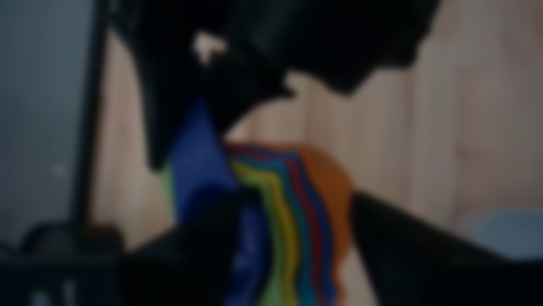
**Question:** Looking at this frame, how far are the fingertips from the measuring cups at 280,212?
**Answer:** 0.011 meters

